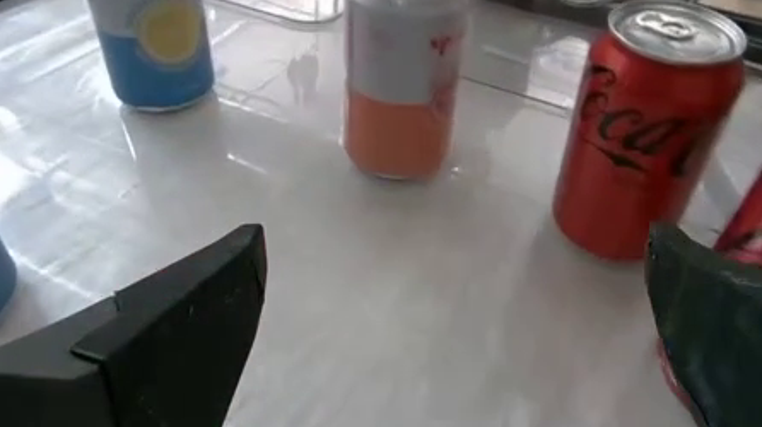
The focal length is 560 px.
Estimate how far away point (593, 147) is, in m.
0.257
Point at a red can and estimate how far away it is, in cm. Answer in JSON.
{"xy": [646, 127], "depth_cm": 23.4}
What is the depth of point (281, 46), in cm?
45.8
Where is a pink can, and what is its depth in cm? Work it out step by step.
Position in the image: (404, 62)
Opposite edges: (345, 61), (460, 61)
Apparent span = 460 - 345 = 115 px
Actual span ≈ 6.2 cm
Distance from the camera = focal length × actual span / apparent span = 560 × 6.2 / 115 = 30.2 cm
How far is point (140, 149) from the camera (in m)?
0.345
